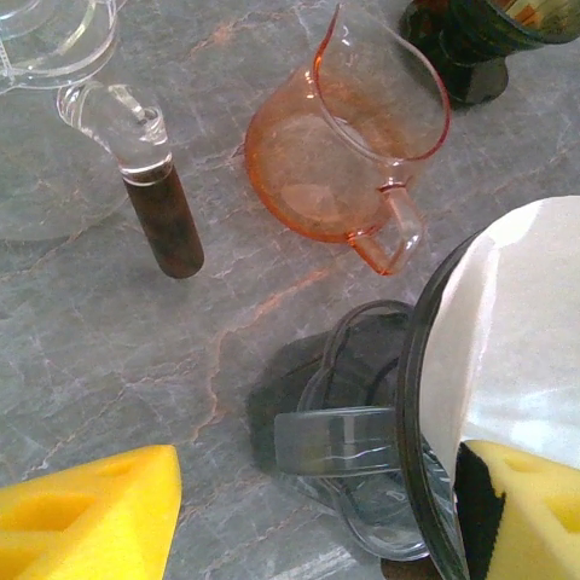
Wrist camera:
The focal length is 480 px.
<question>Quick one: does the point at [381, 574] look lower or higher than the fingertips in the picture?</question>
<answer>lower</answer>
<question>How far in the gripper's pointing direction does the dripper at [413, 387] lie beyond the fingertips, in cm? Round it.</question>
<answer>1</answer>
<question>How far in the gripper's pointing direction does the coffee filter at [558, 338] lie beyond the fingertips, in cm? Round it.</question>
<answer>5</answer>
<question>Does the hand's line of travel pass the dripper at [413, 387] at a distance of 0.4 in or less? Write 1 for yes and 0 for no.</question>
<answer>0</answer>
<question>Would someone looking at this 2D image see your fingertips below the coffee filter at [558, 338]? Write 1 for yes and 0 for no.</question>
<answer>1</answer>
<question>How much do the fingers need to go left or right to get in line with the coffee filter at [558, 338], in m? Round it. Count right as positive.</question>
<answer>+0.07</answer>
